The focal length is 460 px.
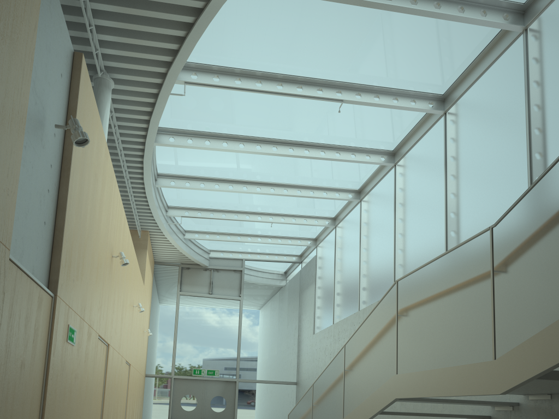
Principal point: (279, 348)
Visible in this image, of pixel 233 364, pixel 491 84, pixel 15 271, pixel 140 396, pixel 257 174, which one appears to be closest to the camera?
pixel 15 271

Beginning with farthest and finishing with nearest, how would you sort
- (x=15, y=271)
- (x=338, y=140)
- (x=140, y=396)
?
(x=140, y=396) → (x=338, y=140) → (x=15, y=271)

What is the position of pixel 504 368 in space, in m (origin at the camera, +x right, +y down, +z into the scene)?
(1.55, 0.14, 3.19)

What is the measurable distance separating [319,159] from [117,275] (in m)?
4.38

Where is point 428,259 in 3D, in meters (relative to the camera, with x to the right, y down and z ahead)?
(2.38, -1.41, 7.43)

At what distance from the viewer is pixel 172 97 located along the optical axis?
7.02 meters

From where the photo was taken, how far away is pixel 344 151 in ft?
28.4

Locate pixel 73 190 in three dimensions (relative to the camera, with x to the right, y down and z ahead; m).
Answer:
(-1.71, -1.32, 3.86)

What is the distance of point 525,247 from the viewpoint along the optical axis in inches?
122

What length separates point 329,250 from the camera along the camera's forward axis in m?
12.6

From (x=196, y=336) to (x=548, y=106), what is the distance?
11106 mm

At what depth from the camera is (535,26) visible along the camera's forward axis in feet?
17.7

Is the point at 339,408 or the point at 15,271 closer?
the point at 15,271

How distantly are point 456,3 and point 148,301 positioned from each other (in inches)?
396

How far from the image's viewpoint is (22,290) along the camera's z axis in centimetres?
289

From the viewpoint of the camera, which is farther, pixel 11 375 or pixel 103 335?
pixel 103 335

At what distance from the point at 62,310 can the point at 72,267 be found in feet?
1.49

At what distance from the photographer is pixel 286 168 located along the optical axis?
30.9 feet

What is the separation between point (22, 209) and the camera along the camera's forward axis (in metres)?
2.91

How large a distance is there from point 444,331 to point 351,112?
5124 mm

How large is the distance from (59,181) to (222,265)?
37.1 ft

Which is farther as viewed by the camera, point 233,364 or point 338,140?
point 233,364

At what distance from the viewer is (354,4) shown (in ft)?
16.8
